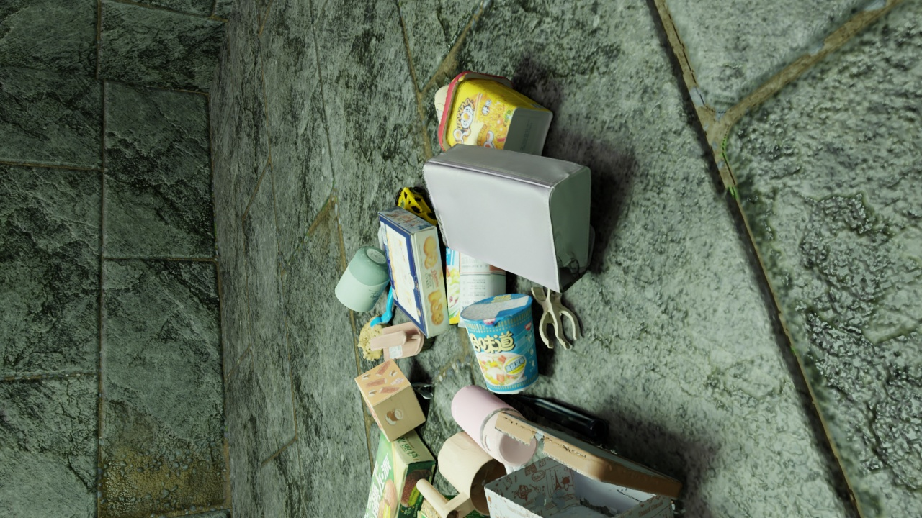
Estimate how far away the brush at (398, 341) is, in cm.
118.2
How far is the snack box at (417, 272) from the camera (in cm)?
110.7
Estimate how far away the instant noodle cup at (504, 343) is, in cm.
86.7
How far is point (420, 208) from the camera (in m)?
1.151
